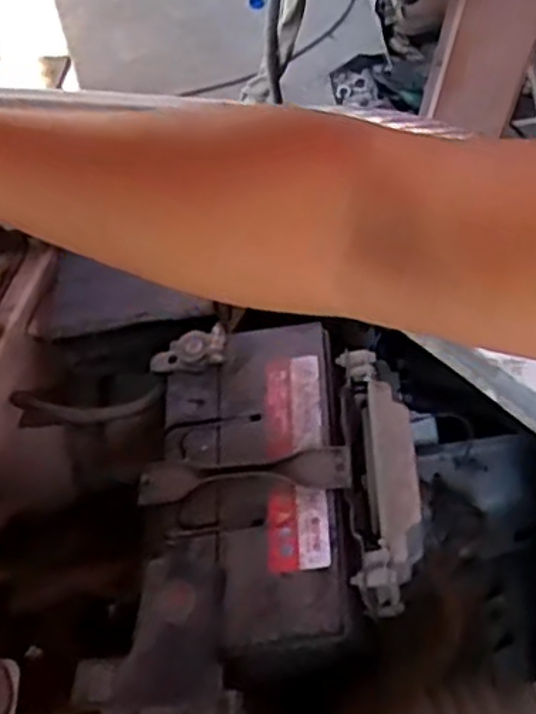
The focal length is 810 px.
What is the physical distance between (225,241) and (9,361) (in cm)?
41.8

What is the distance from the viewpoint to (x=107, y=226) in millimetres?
407

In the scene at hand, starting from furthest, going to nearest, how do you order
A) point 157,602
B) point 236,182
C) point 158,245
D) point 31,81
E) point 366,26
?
point 366,26 → point 31,81 → point 157,602 → point 158,245 → point 236,182

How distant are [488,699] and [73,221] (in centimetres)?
40.6

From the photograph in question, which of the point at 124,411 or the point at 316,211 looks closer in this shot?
the point at 316,211

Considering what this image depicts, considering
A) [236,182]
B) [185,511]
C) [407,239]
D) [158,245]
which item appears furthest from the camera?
[185,511]

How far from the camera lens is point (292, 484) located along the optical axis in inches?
22.86

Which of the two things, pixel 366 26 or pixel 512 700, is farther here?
pixel 366 26

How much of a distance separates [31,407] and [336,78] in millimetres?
1329

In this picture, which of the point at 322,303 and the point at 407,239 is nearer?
the point at 407,239

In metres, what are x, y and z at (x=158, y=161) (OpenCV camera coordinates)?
(-0.049, -0.091, 0.375)

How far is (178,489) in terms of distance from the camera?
0.60 meters

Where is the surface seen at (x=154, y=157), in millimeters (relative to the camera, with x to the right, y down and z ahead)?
(-51, -93, 376)

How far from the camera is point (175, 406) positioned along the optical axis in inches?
25.02

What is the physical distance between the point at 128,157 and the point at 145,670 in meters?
0.30

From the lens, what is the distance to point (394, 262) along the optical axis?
1.041 feet

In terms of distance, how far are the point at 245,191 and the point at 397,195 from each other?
0.07m

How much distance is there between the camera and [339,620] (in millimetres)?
536

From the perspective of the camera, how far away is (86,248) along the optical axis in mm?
426

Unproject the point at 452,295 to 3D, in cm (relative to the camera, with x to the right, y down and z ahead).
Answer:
(7.2, -2.5, 30.8)

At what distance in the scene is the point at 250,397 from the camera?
2.066 ft

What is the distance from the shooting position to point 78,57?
2.13 metres

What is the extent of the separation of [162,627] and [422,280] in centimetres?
29.9
